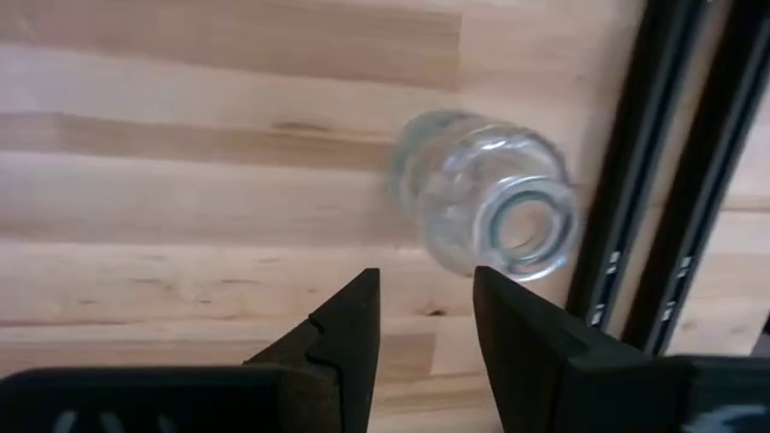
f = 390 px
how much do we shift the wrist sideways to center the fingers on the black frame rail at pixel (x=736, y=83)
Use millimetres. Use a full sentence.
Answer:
To line the gripper up with the black frame rail at pixel (x=736, y=83), it needs to move 184mm right.
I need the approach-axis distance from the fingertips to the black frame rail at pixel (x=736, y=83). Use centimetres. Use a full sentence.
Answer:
The forward offset of the black frame rail at pixel (x=736, y=83) from the gripper's fingertips along the gripper's axis is 13.7cm.
